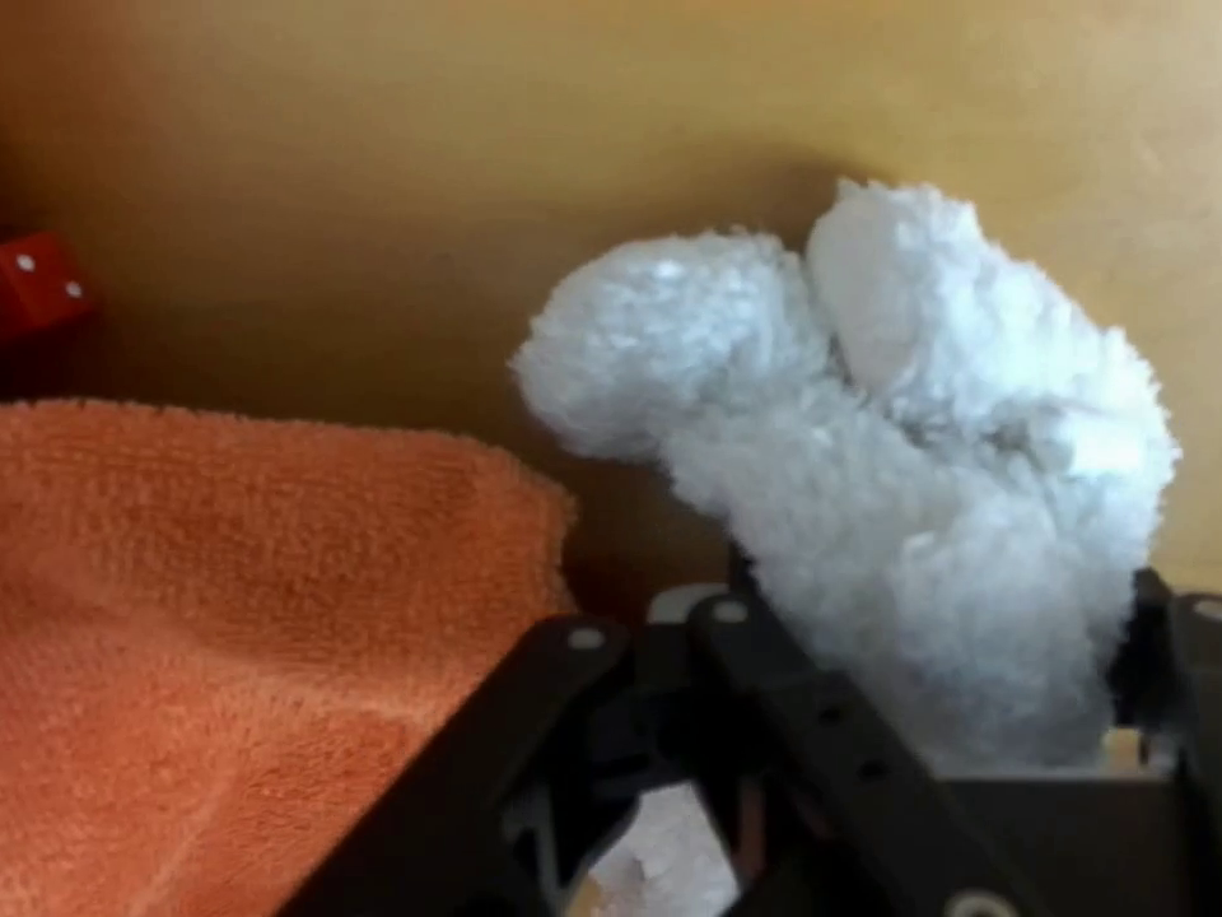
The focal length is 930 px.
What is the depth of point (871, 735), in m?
0.092
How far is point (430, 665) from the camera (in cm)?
14.9
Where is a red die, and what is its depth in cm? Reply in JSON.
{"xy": [26, 287], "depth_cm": 16.9}
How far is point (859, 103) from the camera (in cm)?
15.0
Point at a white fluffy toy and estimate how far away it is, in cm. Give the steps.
Location: (859, 470)
Edges: (671, 237), (1124, 638)
Size in pixels = √((1124 − 671)² + (638 − 237)²) = 605 px
True size ≈ 8.9 cm
Depth = focal length × true size ÷ size in pixels = 930 × 8.9 ÷ 605 = 13.7 cm
